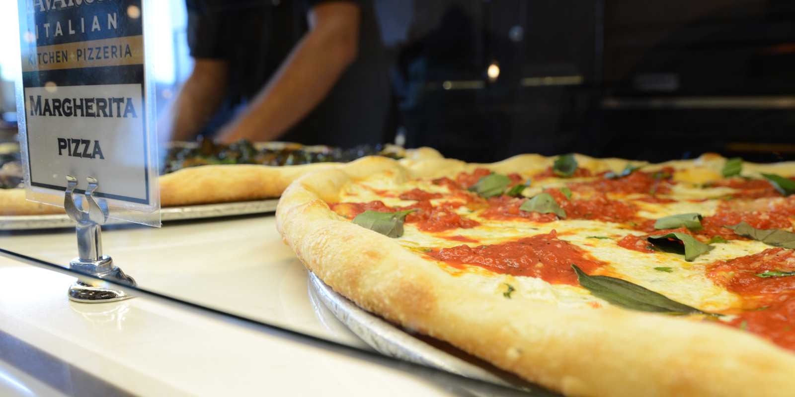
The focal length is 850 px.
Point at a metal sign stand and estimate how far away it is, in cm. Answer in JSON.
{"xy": [92, 248], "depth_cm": 43.1}
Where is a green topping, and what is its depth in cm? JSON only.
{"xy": [630, 295], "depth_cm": 38.1}
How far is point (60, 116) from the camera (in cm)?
42.9
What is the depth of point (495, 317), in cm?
34.2
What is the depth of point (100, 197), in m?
0.42
